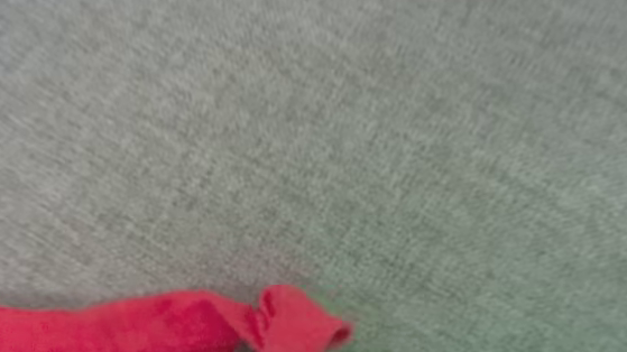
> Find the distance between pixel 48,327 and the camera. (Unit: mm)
96 mm.
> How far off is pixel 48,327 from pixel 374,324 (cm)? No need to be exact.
6 cm.
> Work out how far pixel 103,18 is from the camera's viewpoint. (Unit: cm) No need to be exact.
12 cm.
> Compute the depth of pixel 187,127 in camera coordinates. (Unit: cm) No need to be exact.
11 cm.
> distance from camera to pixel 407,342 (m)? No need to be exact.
0.10 m.
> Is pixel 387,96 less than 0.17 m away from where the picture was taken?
Yes.
